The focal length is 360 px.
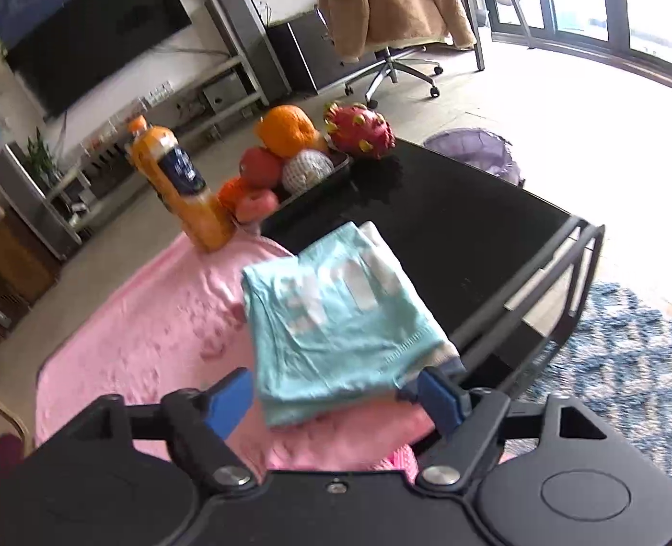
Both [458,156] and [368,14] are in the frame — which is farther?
[368,14]

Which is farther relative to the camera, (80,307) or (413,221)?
(80,307)

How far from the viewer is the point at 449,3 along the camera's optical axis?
1291 mm

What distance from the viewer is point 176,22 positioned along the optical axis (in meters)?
1.789

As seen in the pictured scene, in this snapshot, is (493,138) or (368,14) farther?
(368,14)

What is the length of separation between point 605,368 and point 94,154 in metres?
2.739

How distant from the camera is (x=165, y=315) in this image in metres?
0.598

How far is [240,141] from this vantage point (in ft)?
7.062

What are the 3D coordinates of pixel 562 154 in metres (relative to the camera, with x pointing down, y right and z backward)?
(-0.451, 0.843, -1.081)

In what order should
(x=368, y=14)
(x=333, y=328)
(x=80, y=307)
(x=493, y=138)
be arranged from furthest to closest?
(x=80, y=307) > (x=368, y=14) > (x=493, y=138) > (x=333, y=328)

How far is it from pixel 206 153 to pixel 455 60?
1.802 meters

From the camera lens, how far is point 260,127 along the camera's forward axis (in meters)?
0.611

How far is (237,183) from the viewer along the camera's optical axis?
0.665 meters

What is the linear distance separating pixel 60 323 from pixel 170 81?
173.3 centimetres

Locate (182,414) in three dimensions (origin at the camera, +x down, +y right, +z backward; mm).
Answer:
(34, -37, -76)

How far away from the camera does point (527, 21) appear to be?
6.028ft

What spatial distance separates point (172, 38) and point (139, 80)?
370mm

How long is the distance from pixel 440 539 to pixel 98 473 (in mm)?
60

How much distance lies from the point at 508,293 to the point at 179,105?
8.275ft

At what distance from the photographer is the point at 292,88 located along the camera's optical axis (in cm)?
237.5

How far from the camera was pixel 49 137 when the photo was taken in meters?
1.728

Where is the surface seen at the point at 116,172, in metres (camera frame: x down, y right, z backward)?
(-0.717, -1.528, -2.078)

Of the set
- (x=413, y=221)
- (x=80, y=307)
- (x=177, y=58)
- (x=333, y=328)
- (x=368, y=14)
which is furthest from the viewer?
(x=177, y=58)
